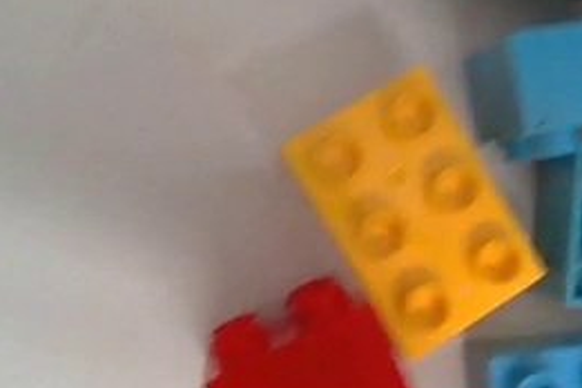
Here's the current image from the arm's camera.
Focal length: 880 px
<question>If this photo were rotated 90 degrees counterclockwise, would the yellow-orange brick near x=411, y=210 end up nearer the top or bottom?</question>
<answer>Top.</answer>
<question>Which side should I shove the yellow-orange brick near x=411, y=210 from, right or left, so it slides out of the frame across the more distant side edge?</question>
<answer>Right.</answer>
